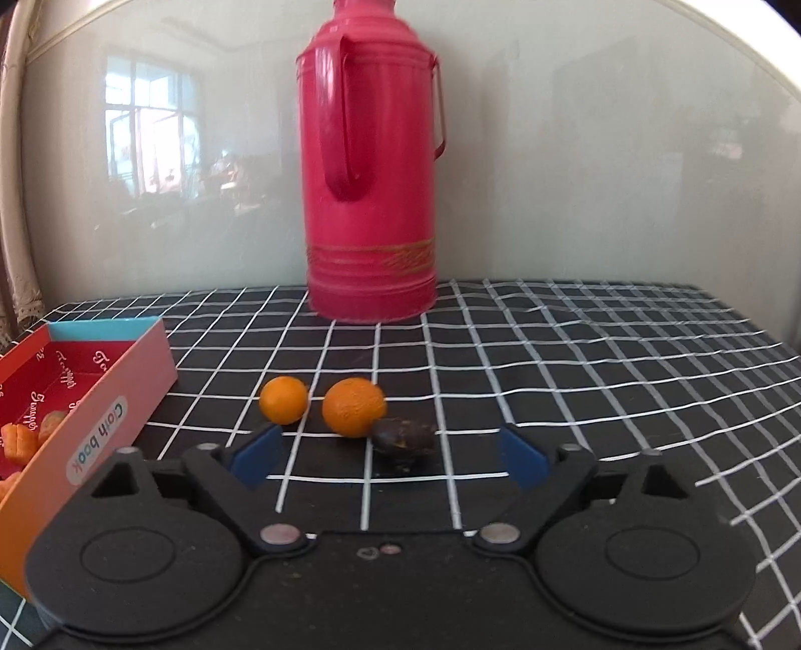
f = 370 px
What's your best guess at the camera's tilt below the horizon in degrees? Approximately 26 degrees.
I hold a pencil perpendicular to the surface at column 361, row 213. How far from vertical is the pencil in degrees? Approximately 87 degrees.
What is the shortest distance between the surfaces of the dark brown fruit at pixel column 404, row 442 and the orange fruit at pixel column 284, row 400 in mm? Approximately 56 millimeters.
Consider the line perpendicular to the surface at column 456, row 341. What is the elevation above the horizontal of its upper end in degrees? Approximately 90 degrees.
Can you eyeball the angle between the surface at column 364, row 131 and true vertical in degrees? Approximately 1 degree.
